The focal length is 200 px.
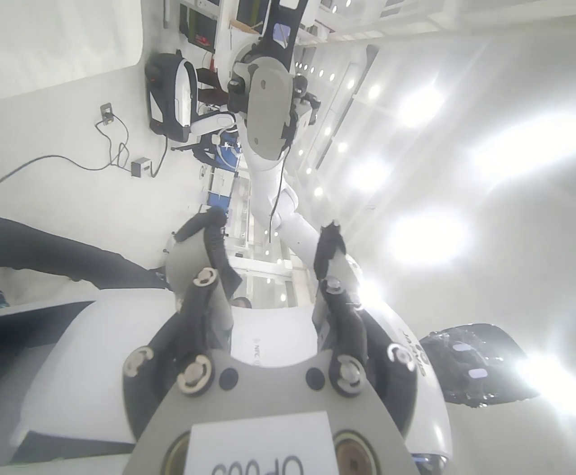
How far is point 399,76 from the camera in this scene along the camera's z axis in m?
4.453

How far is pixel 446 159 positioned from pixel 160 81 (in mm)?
4518

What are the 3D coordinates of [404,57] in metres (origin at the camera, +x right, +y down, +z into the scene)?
(2.784, -3.898, 4.387)

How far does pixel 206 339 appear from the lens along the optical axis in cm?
7.2

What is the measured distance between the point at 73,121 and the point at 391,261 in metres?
4.997

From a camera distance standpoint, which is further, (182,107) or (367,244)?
(367,244)

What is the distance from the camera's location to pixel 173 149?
2.689 metres

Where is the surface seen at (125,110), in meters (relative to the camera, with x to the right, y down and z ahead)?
(-1.174, -0.968, 1.552)

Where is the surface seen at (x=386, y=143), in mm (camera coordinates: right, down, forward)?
(2512, -2123, 4593)

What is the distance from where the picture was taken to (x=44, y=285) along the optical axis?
1134mm

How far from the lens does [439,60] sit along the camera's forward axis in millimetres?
3814

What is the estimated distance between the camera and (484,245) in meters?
3.142

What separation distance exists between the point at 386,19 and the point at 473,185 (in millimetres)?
4072

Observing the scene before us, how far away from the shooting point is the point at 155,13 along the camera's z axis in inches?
64.96

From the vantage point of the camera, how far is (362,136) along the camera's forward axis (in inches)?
204.71

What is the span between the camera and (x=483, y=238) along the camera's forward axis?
3150mm

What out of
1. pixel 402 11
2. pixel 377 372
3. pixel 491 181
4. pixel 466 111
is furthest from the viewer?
pixel 402 11

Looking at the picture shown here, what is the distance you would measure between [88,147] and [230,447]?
5.947ft

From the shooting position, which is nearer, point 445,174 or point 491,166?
point 491,166

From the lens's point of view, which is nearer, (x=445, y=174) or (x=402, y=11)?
(x=445, y=174)

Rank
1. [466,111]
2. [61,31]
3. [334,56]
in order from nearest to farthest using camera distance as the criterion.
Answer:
[61,31] → [466,111] → [334,56]

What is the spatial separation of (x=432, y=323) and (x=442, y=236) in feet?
5.151

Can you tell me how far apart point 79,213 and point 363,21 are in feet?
22.648
